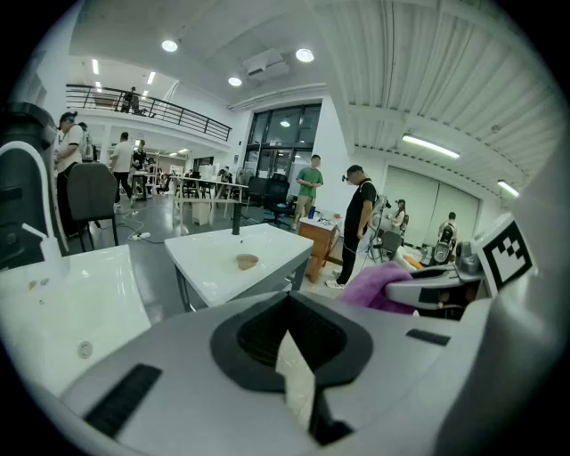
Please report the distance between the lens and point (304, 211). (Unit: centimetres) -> 281.8 centimetres.
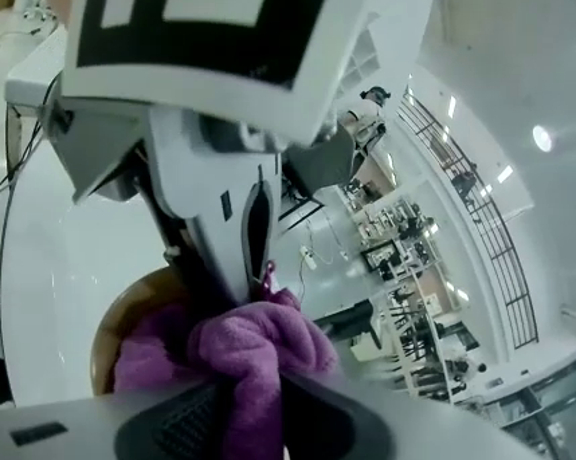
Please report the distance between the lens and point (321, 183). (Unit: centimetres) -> 119.5 centimetres.
